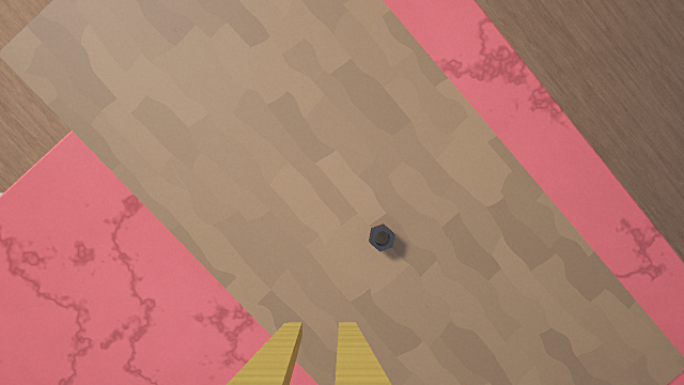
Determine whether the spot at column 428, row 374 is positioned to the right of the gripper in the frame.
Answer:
Yes.
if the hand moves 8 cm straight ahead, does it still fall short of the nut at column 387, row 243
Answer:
Yes.
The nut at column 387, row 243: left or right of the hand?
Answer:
right
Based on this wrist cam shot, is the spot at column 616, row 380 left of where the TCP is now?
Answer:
No.
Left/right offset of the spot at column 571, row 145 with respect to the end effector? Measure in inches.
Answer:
Best guess: 6.6 in right.
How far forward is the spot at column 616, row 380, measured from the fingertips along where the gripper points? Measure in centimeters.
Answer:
That'd be 13.3 cm.
